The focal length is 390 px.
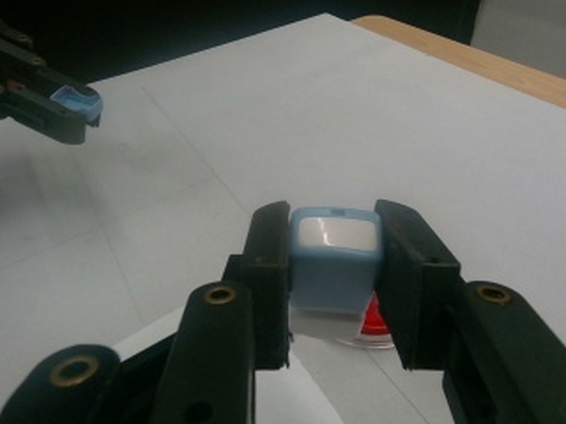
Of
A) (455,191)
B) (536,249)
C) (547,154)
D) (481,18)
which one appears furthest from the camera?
(481,18)

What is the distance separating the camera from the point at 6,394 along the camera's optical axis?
0.20 metres

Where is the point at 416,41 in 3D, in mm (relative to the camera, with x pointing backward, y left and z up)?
(-513, -182, 232)

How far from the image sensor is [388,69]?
0.42 m

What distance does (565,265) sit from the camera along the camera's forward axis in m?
0.22

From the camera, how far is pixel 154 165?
33.1cm

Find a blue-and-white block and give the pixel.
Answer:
[335,257]

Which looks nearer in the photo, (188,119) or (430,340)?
(430,340)

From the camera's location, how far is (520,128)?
324mm

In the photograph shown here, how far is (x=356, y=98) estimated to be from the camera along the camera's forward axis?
383 millimetres

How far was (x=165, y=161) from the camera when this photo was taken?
13.15 inches

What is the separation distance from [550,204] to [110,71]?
0.54 meters

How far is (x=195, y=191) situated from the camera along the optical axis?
0.989ft

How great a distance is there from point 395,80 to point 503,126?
123 mm

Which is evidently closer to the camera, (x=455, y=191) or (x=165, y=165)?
(x=455, y=191)

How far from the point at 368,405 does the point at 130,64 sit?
1.753 ft

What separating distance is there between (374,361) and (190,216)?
0.530ft

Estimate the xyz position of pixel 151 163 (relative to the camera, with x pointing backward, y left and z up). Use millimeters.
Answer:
(-333, 112, 42)
